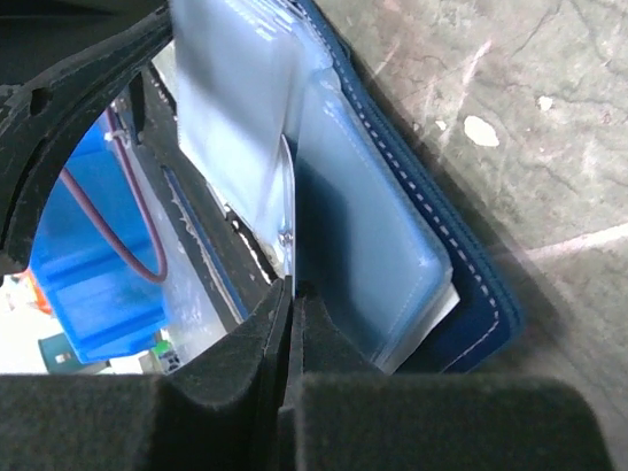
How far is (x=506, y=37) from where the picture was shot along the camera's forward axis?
83 millimetres

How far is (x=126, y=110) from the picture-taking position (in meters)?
0.363

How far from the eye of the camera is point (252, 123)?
16.4 cm

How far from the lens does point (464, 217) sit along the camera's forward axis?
0.352 ft

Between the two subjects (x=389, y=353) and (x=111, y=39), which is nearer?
(x=389, y=353)

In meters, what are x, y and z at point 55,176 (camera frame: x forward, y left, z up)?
(0.167, 0.087, 0.020)

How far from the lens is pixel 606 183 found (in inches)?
3.02

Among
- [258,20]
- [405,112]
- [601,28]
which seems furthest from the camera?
[258,20]

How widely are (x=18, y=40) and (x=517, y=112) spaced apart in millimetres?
148

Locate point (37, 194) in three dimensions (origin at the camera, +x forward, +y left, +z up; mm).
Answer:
(158, 88, 13)

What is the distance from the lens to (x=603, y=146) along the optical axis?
7.5 centimetres

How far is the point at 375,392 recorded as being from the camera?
0.106ft

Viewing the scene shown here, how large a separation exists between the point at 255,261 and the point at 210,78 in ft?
0.319

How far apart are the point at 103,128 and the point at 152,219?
0.465 ft

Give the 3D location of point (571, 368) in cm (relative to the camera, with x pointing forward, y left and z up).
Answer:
(9.5, -4.9, -2.5)

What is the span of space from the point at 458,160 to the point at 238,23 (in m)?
0.082

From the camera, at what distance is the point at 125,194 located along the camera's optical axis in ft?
1.716

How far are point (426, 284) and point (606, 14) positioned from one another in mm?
60

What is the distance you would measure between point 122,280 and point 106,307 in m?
0.046

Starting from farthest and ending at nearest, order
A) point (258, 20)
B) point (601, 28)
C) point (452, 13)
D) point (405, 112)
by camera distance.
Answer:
point (258, 20) → point (405, 112) → point (452, 13) → point (601, 28)

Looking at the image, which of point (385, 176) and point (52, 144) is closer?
point (385, 176)

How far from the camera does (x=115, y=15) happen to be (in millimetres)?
162
